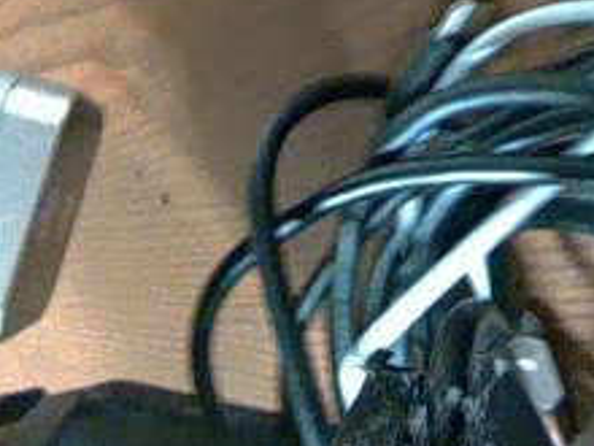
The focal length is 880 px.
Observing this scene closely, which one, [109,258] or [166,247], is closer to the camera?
[166,247]

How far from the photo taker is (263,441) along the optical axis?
0.167 metres

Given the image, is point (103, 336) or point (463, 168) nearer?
point (463, 168)

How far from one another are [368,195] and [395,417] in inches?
2.28

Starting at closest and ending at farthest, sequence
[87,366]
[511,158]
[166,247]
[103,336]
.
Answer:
[511,158]
[166,247]
[103,336]
[87,366]

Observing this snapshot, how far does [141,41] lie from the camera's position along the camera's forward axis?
255 millimetres

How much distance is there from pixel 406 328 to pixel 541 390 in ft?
0.119

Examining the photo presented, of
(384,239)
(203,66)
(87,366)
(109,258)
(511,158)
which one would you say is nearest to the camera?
(511,158)

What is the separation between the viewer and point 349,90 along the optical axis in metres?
0.177

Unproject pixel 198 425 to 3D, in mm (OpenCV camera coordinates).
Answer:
(-17, 36, 169)

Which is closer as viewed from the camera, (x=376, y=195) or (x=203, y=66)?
(x=376, y=195)

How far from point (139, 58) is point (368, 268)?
4.98 inches

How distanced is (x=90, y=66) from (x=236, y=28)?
9.3cm

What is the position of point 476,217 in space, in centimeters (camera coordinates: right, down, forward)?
(3.0, -0.1, 14.4)

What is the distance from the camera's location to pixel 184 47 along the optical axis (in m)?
0.236

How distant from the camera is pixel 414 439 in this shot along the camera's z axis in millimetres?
81

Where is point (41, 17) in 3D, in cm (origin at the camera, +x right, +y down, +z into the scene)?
(-8.6, -7.1, 30.7)

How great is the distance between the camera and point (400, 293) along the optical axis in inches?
6.04

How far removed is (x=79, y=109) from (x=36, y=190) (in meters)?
0.016

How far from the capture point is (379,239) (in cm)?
16.3

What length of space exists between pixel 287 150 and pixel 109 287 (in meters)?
0.165

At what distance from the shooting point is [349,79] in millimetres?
177

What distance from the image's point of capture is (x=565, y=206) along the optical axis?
13.3cm
